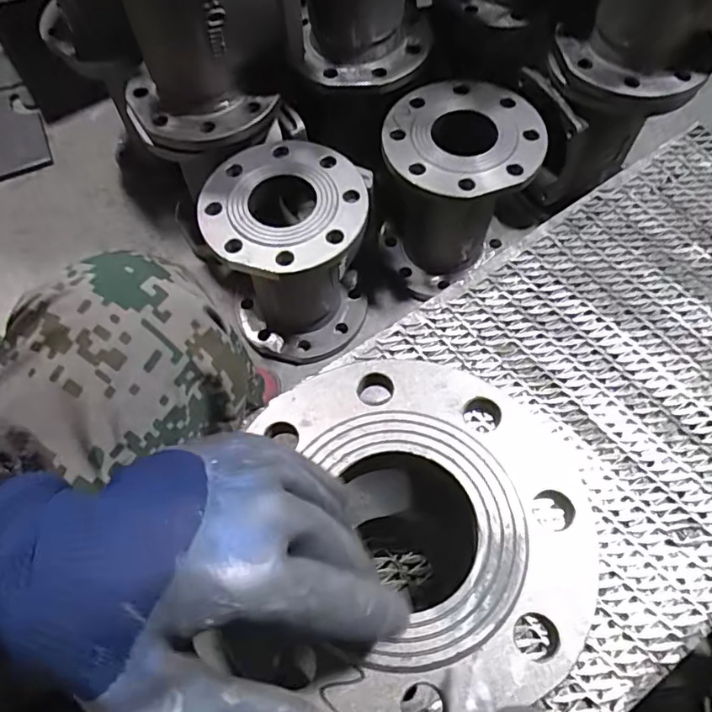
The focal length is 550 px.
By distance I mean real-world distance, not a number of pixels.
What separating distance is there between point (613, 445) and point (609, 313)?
14.6 centimetres

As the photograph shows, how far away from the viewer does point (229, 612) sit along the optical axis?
6.81 inches

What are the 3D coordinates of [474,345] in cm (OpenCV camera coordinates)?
(12.4, -1.0, 58.5)

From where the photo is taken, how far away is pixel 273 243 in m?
0.629

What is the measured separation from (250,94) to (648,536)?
0.660 meters

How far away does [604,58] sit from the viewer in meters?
0.693

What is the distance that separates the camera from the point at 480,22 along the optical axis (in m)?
0.724

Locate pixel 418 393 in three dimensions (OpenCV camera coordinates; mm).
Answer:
(36, 22, 316)

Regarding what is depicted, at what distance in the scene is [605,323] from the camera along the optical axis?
0.587 m

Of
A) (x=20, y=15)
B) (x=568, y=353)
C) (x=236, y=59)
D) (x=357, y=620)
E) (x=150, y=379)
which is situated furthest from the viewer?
(x=20, y=15)

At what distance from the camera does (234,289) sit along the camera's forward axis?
0.844 metres

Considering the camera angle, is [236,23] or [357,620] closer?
[357,620]

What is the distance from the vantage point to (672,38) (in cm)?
65.7

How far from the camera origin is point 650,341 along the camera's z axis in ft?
1.887

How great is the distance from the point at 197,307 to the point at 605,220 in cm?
50.6

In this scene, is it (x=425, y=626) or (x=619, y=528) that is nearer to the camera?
(x=425, y=626)

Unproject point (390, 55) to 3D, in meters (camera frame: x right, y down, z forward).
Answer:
(0.043, -0.377, 0.719)

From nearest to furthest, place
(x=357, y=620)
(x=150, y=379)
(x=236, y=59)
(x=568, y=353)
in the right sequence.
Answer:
(x=357, y=620) < (x=150, y=379) < (x=568, y=353) < (x=236, y=59)

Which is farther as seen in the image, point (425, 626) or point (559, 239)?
point (559, 239)

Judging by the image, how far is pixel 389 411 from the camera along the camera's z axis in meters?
0.309

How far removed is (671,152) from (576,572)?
1.633 ft

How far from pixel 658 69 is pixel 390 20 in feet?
1.062

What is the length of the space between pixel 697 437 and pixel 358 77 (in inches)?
22.15
